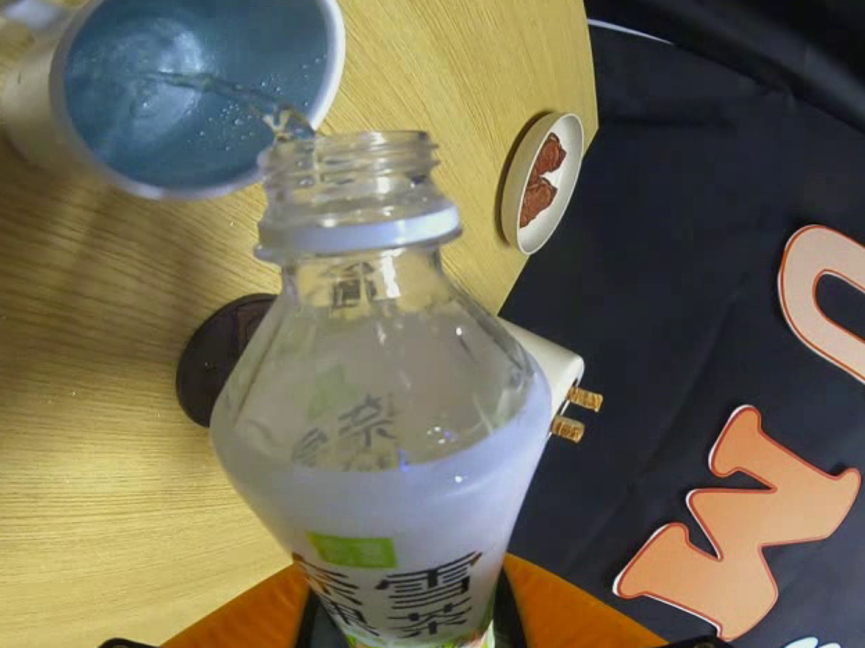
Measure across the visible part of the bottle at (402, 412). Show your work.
True size ≈ 5.9 cm
Opposite edges: (227, 378), (546, 441)
Apparent size = √((546 − 227)² + (441 − 378)²) = 325 px
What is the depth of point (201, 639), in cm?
8.3
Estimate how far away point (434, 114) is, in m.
0.306
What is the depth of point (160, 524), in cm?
29.6
